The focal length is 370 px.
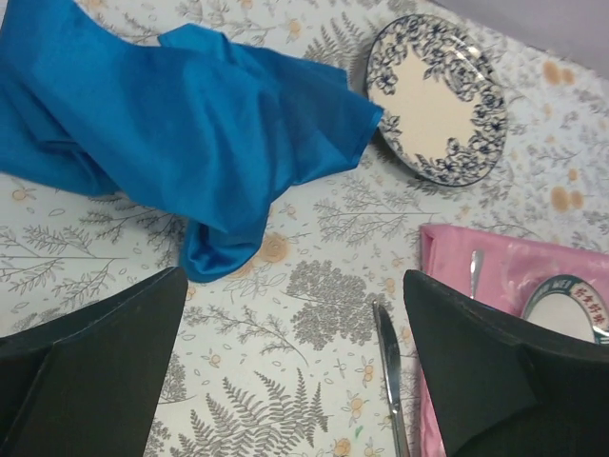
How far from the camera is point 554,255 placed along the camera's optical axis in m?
0.51

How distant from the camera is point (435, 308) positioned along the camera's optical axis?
11.6cm

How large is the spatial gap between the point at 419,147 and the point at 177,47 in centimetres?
28.6

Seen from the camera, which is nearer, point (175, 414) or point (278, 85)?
point (175, 414)

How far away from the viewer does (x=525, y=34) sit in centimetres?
55.3

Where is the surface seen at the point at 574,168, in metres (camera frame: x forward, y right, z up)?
(0.571, 0.430, 0.099)

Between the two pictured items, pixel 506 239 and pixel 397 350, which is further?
pixel 506 239

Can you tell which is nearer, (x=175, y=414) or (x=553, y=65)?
(x=175, y=414)

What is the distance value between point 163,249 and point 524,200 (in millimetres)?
481

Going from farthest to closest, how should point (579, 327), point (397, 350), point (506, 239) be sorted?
point (579, 327) → point (506, 239) → point (397, 350)

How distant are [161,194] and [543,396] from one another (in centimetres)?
23.6

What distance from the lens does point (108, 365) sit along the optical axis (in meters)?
0.09

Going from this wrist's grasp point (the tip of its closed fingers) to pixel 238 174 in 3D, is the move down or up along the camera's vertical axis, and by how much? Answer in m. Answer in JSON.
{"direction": "up", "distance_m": 0.063}

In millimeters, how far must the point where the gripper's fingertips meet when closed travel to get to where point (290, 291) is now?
225

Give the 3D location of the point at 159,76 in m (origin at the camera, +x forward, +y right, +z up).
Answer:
(0.282, -0.105, 0.118)

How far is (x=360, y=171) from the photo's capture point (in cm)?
41.8

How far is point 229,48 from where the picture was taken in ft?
1.05

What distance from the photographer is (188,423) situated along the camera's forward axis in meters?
0.32

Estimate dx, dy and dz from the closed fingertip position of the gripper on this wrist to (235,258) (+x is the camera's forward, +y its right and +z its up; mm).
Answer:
(182, -53, -5)

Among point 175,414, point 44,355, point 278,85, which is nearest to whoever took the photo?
point 44,355

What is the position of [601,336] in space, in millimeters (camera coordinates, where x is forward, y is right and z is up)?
(523, 433, -148)

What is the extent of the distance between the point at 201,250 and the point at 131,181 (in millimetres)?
91

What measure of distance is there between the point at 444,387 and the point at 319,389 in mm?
285

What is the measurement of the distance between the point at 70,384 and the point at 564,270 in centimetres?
60.9

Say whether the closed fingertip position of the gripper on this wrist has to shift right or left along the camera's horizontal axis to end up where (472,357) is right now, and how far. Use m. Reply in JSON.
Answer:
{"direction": "right", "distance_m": 0.045}

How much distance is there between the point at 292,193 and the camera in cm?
38.4

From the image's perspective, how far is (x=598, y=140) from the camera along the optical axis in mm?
604
